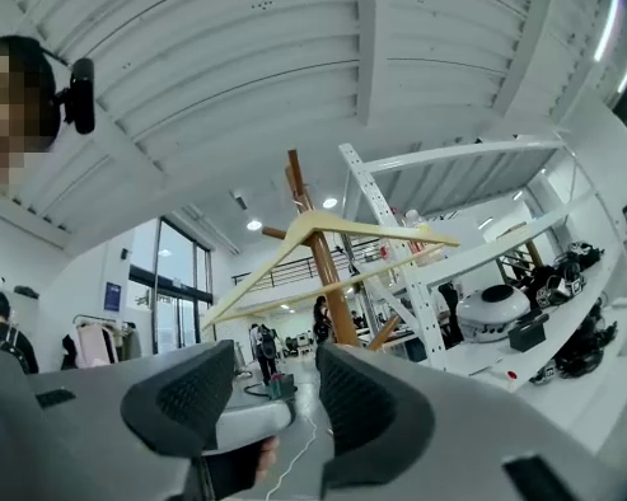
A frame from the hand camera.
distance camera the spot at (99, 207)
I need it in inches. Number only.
49.5
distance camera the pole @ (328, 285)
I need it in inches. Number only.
12.3
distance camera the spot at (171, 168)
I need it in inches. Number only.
52.9
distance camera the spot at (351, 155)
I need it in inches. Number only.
27.8
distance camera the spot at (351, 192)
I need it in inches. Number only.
33.9
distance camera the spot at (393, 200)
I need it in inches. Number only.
38.3
